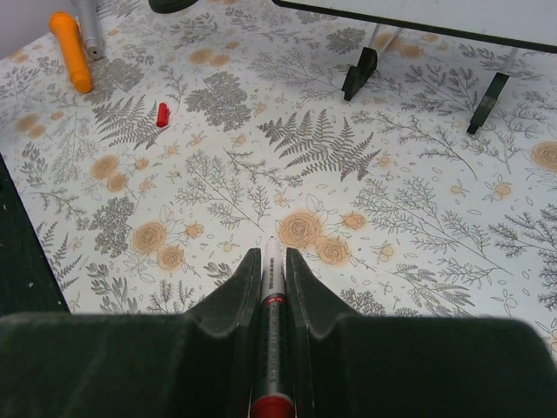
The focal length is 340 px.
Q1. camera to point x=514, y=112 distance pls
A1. around 37.5 cm

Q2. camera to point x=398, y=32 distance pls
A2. around 48.1 cm

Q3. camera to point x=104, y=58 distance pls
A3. around 60.8 cm

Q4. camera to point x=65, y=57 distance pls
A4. around 57.5 cm

